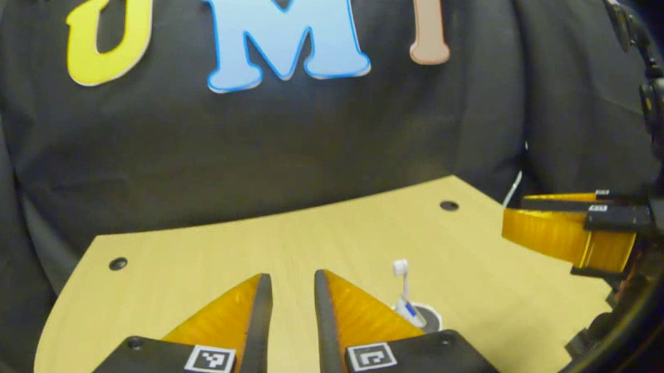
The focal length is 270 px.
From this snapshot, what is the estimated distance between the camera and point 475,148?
30.18 inches

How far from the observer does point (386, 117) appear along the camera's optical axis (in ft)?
2.098

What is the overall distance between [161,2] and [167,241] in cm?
63.9

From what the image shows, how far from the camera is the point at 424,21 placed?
1.621 ft

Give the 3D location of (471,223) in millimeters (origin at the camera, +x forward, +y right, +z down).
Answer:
(545, 325, 101)

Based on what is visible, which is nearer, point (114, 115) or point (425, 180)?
point (114, 115)

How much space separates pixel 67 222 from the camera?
1.686ft

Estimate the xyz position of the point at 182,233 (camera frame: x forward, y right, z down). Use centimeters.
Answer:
(56.1, -35.9, 13.9)

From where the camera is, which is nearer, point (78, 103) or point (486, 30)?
point (78, 103)

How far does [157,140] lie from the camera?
1.660ft

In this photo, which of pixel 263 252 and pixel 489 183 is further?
pixel 489 183

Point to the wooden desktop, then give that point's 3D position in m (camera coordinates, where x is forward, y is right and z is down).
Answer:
(172,276), at (0.425, -0.304, 0.213)

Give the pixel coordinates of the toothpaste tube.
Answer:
(414,313)

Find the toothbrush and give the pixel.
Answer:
(400, 270)

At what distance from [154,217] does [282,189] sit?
367 millimetres

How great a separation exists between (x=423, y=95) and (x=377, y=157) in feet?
0.740

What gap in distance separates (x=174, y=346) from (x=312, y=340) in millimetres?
322

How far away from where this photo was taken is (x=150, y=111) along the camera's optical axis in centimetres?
46.9

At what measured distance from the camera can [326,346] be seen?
0.078 metres

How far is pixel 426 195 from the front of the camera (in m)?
0.679
